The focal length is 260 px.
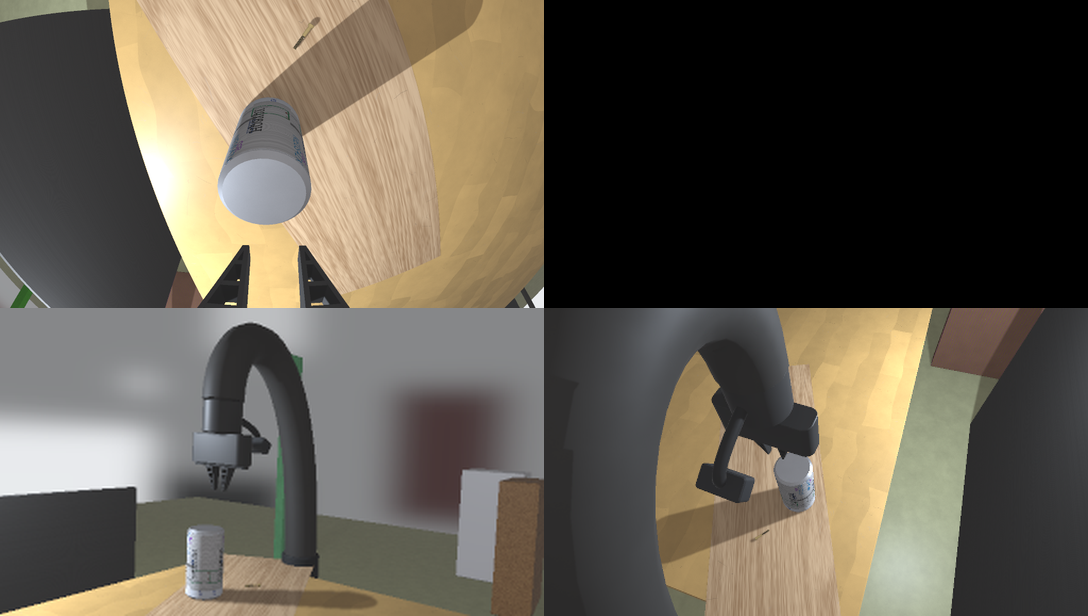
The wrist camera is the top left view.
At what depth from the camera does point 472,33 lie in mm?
215

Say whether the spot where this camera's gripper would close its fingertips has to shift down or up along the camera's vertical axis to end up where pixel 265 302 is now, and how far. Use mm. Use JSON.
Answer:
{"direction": "down", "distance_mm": 267}

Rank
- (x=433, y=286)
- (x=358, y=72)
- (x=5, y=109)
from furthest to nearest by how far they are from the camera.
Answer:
(x=433, y=286) > (x=5, y=109) > (x=358, y=72)

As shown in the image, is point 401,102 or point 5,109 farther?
point 5,109

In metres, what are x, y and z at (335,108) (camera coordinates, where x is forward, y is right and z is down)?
(0.270, 0.068, -0.049)

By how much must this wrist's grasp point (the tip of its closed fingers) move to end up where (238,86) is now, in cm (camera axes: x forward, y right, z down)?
(15.6, -3.7, -11.2)

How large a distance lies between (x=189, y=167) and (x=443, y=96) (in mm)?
325

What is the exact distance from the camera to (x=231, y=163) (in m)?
0.166

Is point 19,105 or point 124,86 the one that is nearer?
point 124,86

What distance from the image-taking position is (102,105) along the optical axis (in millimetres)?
643

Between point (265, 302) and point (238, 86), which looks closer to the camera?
point (238, 86)

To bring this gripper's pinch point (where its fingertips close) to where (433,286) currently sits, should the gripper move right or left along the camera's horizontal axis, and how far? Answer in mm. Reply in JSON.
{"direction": "right", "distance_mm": 377}

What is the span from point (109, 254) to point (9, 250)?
352 mm

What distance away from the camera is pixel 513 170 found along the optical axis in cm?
30.5

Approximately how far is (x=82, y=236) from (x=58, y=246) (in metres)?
0.089

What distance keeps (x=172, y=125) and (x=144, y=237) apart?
74.7 centimetres

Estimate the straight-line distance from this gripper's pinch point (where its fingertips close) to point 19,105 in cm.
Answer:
58.2

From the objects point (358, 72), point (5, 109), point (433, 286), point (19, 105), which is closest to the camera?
point (358, 72)

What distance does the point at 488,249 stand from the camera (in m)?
0.407

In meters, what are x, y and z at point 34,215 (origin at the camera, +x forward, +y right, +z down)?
(0.373, -0.503, 0.130)

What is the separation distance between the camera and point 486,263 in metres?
0.439

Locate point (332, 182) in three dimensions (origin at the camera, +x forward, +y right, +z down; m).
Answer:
(0.318, 0.076, 0.036)

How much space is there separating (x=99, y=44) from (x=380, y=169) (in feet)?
2.589

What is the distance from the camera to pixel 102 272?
57.2cm

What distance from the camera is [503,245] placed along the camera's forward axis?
1.338 ft

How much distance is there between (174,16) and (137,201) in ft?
2.561

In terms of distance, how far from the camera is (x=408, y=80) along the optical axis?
0.819 ft
